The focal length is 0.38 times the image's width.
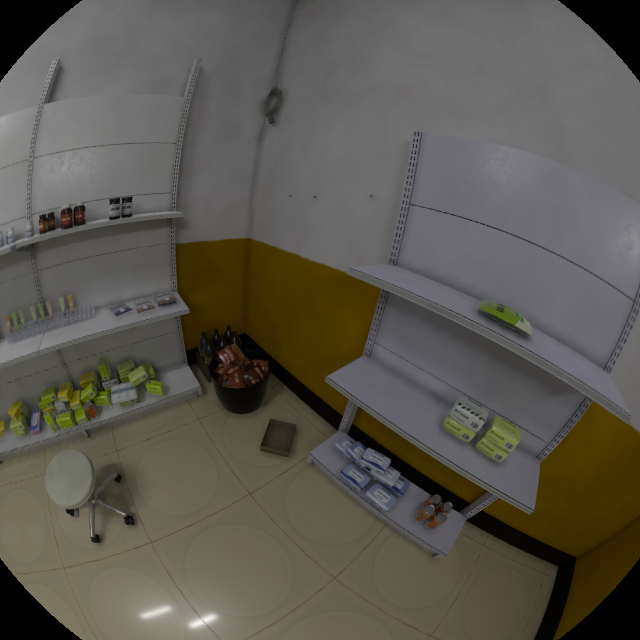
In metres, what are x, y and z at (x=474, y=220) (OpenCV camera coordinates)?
(0.492, -0.317, 0.610)

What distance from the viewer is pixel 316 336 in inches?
54.58

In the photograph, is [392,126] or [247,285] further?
[247,285]

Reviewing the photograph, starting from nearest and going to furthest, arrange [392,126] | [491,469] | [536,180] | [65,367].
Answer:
[536,180] → [491,469] → [392,126] → [65,367]

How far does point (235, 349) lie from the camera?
1.450 m

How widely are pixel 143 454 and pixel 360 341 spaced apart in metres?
1.396

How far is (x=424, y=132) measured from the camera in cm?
67.2

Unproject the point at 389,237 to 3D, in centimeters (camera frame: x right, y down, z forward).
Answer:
(28.7, -34.0, 92.5)

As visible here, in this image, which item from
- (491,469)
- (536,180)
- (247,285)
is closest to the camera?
(536,180)

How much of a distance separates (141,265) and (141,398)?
0.836 m

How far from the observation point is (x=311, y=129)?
1.032 meters

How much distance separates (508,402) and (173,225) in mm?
1825

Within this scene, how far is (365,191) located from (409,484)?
1427 millimetres

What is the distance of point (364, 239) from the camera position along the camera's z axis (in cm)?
101.2

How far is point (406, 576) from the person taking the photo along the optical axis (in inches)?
23.70

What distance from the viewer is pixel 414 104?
2.114 ft

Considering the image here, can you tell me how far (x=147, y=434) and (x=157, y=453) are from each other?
16.3 centimetres

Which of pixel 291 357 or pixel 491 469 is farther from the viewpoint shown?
pixel 291 357

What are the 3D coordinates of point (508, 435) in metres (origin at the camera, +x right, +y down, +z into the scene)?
(0.590, 0.361, 0.527)

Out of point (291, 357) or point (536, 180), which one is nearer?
point (536, 180)

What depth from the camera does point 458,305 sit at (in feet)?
1.846

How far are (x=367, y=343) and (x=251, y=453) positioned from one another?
2.966ft

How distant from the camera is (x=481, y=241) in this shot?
0.614m
